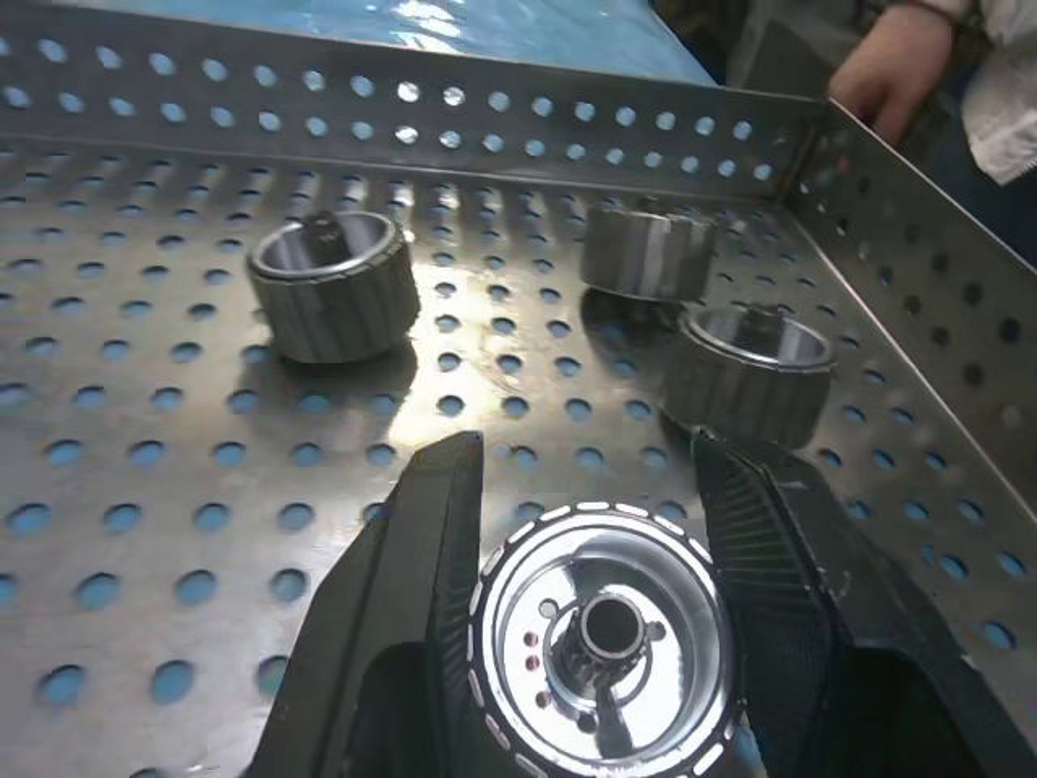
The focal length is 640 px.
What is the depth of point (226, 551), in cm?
11.5
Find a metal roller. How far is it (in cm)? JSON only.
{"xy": [332, 276], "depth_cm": 13.7}
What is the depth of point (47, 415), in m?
0.13
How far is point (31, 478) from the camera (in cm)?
12.0
